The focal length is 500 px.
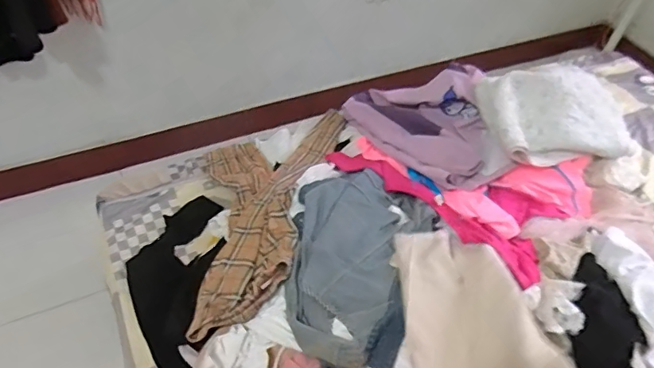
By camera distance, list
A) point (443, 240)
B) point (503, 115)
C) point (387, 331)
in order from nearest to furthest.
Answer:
point (387, 331) < point (443, 240) < point (503, 115)

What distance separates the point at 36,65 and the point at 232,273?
0.871 meters

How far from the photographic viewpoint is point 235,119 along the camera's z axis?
183.7 centimetres

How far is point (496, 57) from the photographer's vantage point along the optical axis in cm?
202.8

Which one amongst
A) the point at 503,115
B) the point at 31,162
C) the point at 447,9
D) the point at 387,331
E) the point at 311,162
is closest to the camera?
the point at 387,331

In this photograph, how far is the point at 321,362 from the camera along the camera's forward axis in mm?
798

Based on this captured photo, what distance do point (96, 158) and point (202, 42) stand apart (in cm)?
53.9

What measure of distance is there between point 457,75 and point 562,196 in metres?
0.399

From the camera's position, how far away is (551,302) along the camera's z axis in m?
0.909

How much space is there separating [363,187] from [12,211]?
4.229 ft

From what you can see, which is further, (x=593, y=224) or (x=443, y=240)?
(x=593, y=224)

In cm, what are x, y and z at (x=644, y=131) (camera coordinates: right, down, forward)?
(90.7, -15.1, 142.2)

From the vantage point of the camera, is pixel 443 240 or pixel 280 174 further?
pixel 280 174

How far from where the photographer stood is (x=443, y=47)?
85.42 inches

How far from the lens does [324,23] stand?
5.718ft

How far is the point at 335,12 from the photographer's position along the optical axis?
5.676 ft

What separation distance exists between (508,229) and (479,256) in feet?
0.665

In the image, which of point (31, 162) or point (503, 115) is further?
point (31, 162)

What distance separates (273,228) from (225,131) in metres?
0.951

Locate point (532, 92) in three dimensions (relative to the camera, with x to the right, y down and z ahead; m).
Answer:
(0.472, -0.211, 1.143)

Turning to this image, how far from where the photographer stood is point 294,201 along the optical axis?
1.022 m

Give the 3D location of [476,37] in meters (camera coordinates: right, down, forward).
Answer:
(0.666, -0.649, 2.213)

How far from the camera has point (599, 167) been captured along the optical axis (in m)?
1.232
